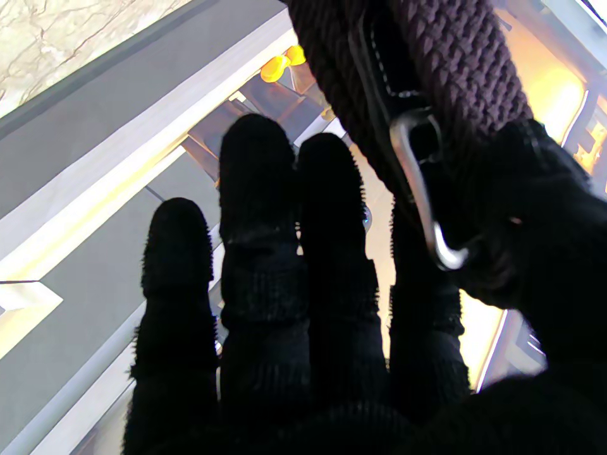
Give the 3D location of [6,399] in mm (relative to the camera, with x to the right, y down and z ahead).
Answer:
(-259, 150, 318)

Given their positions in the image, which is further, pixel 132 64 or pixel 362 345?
pixel 132 64

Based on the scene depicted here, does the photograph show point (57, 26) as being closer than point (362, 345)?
No

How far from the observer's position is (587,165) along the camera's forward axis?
685mm

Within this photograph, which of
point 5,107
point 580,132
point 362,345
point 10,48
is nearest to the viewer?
point 362,345

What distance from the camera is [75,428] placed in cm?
32.5

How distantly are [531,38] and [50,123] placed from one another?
94.3 cm

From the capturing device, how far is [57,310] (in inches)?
13.73

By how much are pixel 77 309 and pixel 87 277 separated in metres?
0.03

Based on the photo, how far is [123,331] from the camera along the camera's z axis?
0.36 metres

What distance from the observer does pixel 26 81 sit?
37.5cm

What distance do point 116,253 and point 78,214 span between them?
0.185ft

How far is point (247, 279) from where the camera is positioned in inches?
3.72

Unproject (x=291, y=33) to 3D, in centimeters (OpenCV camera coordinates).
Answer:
(-1.7, -29.9, 53.4)

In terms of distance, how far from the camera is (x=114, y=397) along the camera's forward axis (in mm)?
340

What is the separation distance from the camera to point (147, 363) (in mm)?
105

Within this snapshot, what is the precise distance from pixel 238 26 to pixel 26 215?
0.37 metres
